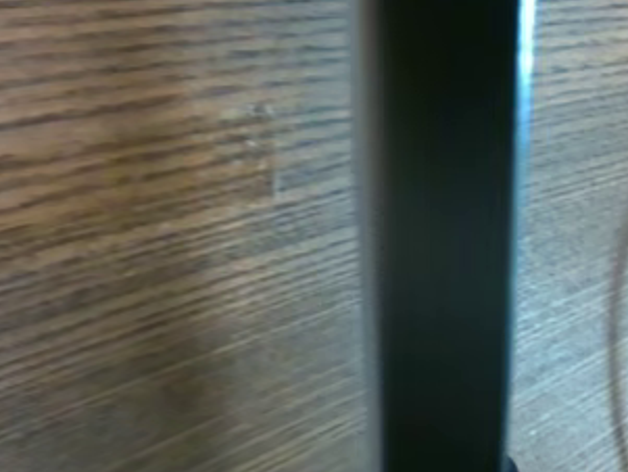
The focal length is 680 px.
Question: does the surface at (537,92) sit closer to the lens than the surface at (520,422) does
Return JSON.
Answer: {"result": true}

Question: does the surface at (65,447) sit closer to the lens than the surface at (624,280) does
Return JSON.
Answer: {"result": true}

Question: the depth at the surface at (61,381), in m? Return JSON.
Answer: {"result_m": 0.121}

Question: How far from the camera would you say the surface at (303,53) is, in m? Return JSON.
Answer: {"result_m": 0.123}

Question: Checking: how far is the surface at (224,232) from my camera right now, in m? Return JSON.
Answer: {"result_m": 0.126}

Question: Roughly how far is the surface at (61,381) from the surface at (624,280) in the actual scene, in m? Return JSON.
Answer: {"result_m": 0.153}

